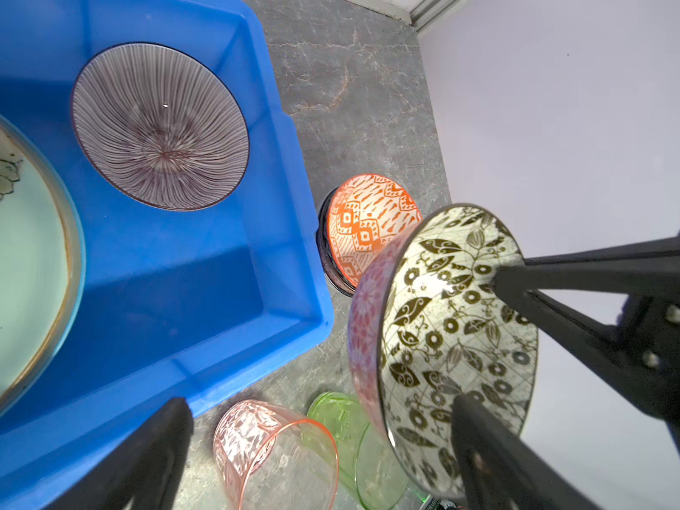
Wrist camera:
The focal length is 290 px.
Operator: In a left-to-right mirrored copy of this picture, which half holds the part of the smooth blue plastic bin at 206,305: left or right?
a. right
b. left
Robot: a.
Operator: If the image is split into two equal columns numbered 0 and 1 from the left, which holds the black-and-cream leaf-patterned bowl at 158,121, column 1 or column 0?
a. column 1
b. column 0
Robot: b.
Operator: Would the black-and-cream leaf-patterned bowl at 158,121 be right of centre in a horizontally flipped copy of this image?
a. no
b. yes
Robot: b.
